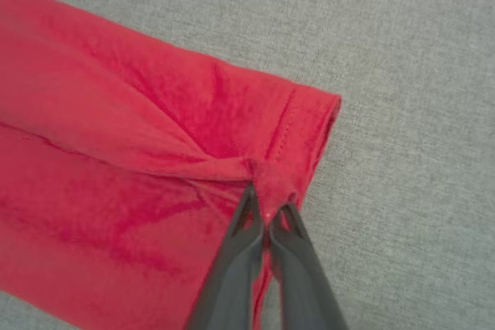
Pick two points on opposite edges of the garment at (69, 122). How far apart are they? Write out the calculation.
True size ≈ 13.9 cm
Endpoints: (12, 293), (105, 19)
Size in the image = √((105 - 12)² + (293 - 19)²) = 289 px
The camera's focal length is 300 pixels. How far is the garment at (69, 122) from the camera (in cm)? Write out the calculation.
Depth = focal length × true size / size in the image = 300 × 13.9 / 289 = 14.4 cm
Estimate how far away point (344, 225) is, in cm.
13.4
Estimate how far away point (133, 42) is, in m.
0.144
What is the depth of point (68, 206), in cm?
14.0
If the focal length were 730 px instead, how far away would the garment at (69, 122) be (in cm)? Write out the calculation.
Depth = focal length × true size / size in the image = 730 × 13.9 / 289 = 35.1 cm
